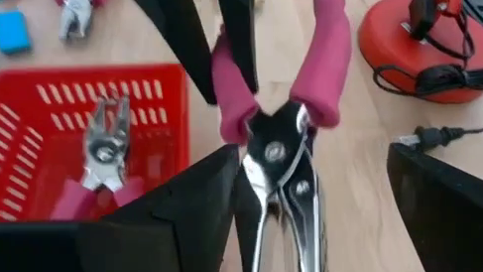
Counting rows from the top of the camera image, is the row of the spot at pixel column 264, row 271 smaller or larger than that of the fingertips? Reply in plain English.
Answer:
The row number is larger for the spot at pixel column 264, row 271.
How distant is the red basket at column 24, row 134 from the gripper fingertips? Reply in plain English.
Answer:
I estimate 20.1 cm.
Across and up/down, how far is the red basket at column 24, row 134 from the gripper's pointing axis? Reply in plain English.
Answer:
It's 17.7 cm left and 3.7 cm down in the gripper's frame.
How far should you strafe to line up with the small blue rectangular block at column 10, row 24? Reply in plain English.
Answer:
That's 25.0 cm left.
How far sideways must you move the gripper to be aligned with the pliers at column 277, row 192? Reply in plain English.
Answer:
Roughly 1.2 cm left.
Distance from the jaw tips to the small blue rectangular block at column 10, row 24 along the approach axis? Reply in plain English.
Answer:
Around 18.8 cm forward.
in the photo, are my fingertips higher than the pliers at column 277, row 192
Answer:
Yes.
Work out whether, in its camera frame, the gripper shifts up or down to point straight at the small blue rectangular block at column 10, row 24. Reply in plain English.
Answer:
Go up.
